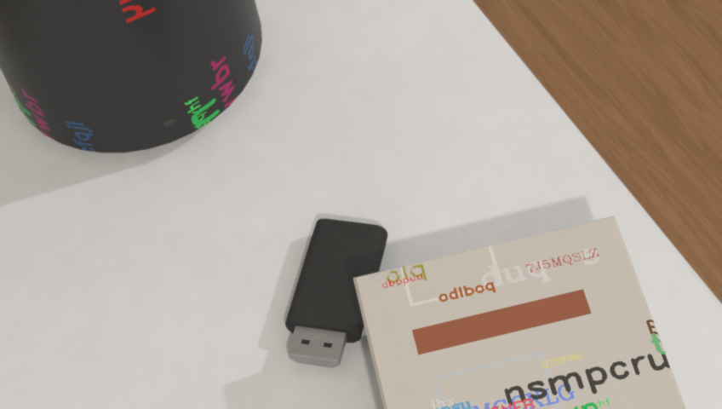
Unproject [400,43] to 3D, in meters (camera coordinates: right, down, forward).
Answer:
(0.012, -0.049, 0.481)

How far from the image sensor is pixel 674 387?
36.8cm

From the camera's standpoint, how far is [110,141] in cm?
45.7

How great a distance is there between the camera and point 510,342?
1.250 feet

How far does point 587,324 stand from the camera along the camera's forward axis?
1.251ft

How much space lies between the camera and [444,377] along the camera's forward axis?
37.8cm

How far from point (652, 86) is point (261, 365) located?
110.5 cm

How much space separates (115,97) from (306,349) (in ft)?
0.302

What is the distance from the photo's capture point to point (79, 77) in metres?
0.435

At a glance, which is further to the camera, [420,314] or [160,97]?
[160,97]

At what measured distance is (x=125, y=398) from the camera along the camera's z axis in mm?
419

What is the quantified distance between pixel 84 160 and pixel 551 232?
0.151 metres

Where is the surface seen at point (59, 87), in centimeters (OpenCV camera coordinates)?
(-8.5, -3.3, 44.0)

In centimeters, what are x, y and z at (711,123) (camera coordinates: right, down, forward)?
(32.2, -7.4, 143.8)

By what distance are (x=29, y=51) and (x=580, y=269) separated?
0.162 meters

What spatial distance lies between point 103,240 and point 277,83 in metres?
0.073

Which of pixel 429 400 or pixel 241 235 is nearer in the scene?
pixel 429 400

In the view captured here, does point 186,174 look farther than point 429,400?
Yes

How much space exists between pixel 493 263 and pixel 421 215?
5.1 cm

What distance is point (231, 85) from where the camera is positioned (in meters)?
0.463

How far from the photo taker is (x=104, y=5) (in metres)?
0.413
